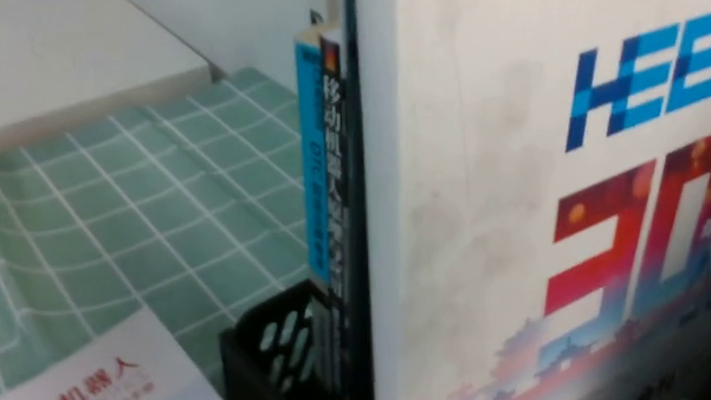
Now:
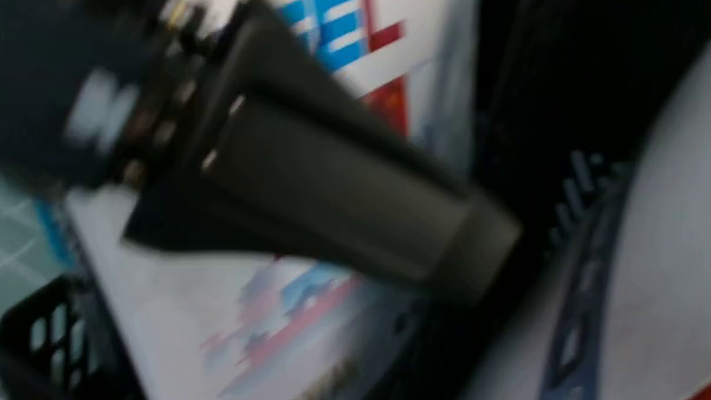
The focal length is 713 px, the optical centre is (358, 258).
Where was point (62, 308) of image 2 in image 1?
[294, 314]
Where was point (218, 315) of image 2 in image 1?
[471, 368]
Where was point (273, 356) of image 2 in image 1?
out of view
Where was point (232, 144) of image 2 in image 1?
moved
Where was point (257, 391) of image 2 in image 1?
out of view
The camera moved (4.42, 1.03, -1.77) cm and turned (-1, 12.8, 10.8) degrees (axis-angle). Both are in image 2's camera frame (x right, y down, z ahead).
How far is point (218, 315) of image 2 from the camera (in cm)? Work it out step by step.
Match in image 1: (471, 368)
Lens distortion: small
Without the rotation = (471, 368) rotated by (1, -12.8, -10.8) degrees = (329, 346)
Shift in x = 329 − 218 = 111 px
Pixels from centre = 329 − 358 = -29 px
Depth = (focal length × move right − pixels from centre × move ahead) ÷ shift = (713 × 4.42 − (-29) × (-1.77)) ÷ 111 = (3151.46 − 51.33) ÷ 111 = 3100.13 ÷ 111 = 27.9 cm
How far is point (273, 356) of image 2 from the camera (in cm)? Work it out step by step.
Match in image 1: out of view, so can't triangulate
Depth ≈ 32.2 cm
